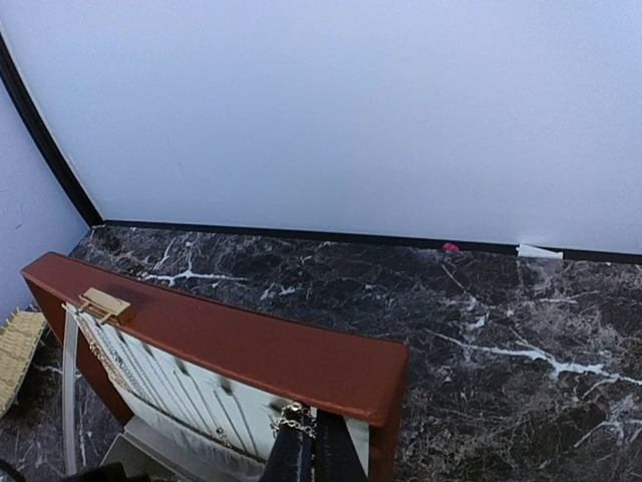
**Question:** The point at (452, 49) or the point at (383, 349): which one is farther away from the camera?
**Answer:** the point at (452, 49)

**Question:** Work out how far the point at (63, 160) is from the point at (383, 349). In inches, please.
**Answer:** 30.2 inches

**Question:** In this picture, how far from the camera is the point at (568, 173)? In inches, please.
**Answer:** 12.1 inches

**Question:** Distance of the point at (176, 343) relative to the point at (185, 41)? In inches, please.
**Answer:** 14.9 inches

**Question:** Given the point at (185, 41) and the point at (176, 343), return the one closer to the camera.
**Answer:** the point at (176, 343)

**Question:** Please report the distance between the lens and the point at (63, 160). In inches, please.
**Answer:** 23.2 inches

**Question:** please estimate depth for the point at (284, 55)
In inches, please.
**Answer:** 13.0 inches

